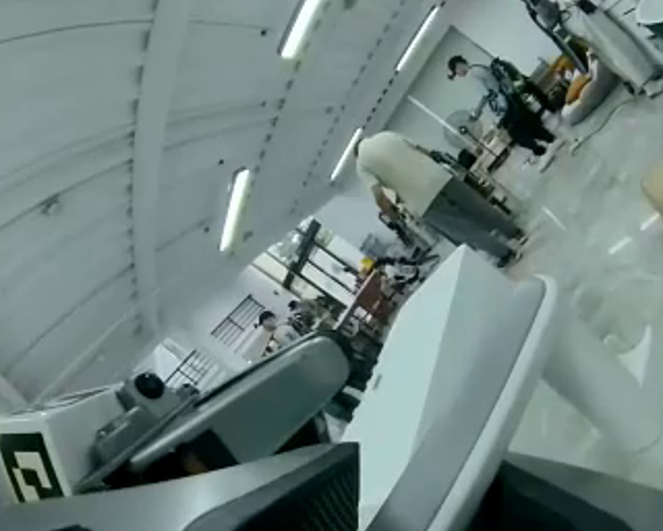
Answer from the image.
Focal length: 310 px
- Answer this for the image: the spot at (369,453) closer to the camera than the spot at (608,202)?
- Yes
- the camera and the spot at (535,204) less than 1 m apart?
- No
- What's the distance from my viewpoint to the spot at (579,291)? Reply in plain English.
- The spot at (579,291) lies at roughly 1.25 m from the camera.
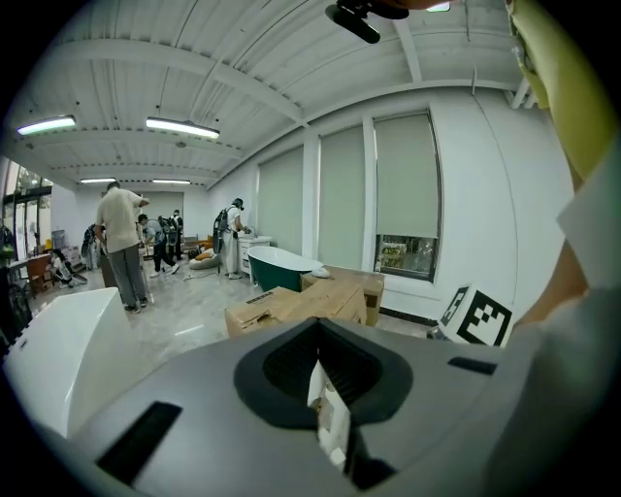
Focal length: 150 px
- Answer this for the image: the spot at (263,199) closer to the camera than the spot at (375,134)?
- No
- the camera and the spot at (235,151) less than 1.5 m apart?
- No
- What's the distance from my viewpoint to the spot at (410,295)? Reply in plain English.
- The spot at (410,295) lies at roughly 1.45 m from the camera.
